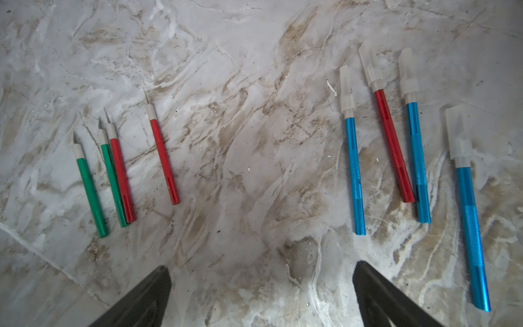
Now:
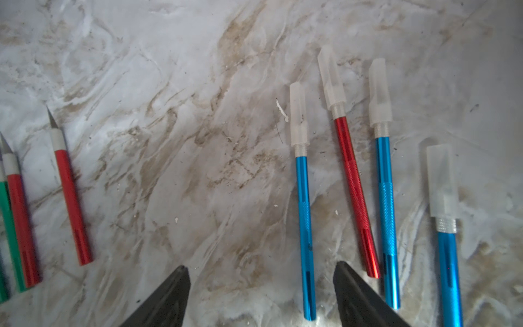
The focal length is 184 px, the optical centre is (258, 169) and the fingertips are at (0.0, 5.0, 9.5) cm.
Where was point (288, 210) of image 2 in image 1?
[339, 159]
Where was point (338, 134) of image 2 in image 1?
[378, 102]
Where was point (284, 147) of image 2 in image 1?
[334, 114]
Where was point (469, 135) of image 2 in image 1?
[477, 102]
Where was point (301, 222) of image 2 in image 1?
[351, 164]
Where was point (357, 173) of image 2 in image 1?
[393, 128]
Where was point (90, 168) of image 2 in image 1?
[176, 133]
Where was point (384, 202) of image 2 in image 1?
[414, 147]
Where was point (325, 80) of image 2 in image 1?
[366, 64]
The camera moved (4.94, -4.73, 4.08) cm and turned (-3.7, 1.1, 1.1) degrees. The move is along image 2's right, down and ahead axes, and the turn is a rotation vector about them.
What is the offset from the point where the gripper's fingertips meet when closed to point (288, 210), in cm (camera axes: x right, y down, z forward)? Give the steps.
Match in image 1: (339, 159)
Lens distortion: small
Without the rotation = (339, 159) rotated by (3.7, -1.1, -1.1) degrees = (335, 146)
Parallax in y = 146 - 210 = -64 px
Pixels from centre = 146 - 169 = -23 px
Depth = (focal length * move down - pixels from centre * move ahead) / parallax = (184 * (-4.73) - (-23) * 4.08) / (-64) = (-870.32 - (-93.84)) / (-64) = -776.48 / (-64) = 12.1 cm
Right of the camera: about 2.0 cm
Down from the camera: about 2.5 cm
From the fingertips = (right, down, depth) - fingertips = (2.0, 2.5, 12.1) - (0.0, 5.0, 9.5) = (2.0, -2.5, 2.6) cm
Between the fingers? no
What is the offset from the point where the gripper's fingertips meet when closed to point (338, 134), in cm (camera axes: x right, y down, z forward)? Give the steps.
Match in image 1: (378, 102)
Lens distortion: small
Without the rotation = (378, 102) rotated by (3.7, -1.1, -1.1) degrees = (375, 87)
Parallax in y = 87 - 134 = -47 px
Pixels from centre = 87 - 169 = -82 px
Depth = (focal length * move down - pixels from centre * move ahead) / parallax = (184 * (-4.73) - (-82) * 4.08) / (-47) = (-870.32 - (-334.56)) / (-47) = -535.76 / (-47) = 11.4 cm
Right of the camera: about 5.0 cm
Down from the camera: about -2.0 cm
From the fingertips = (right, down, depth) - fingertips = (5.0, -2.0, 11.4) - (0.0, 5.0, 9.5) = (5.0, -7.0, 1.9) cm
Between the fingers? no
